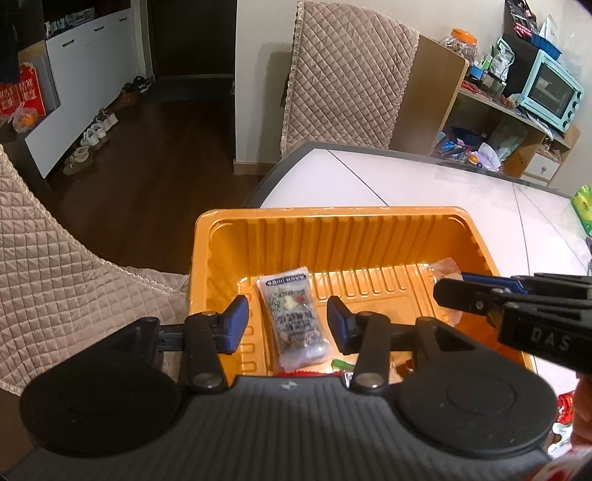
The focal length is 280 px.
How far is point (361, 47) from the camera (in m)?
0.767
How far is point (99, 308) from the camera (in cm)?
52.6
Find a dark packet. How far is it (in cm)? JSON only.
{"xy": [292, 318], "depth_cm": 21.7}
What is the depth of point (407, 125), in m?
1.033
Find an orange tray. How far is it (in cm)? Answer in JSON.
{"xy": [333, 221], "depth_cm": 23.6}
